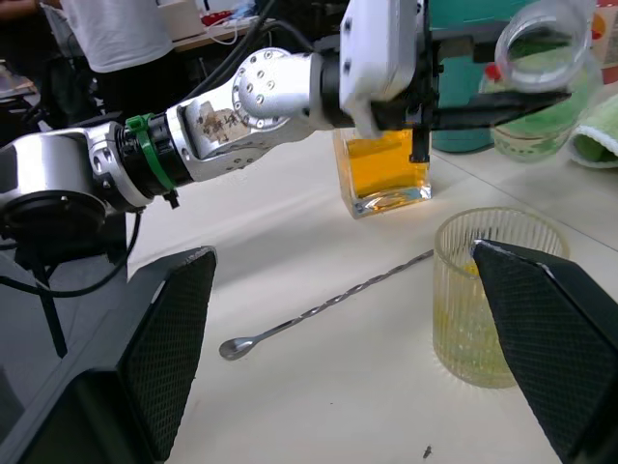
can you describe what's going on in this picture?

a silver and white robot arm reaches over a white table, holding a clear round object in its black gripper. on the table there's a ribbed glass with some pale yellow liquid, a twisted metal spoon and a square glass container of orange liquid. two dark gripper fingers frame the bottom of the view, and a person in a light shirt is partly visible in the background.

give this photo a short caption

robot arm working over a drinks table

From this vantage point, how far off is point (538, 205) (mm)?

Around 366 mm.

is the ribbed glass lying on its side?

no, it's standing upright on the table.

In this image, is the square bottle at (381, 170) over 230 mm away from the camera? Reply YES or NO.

YES.

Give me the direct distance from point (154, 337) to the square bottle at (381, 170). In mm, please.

Around 338 mm.

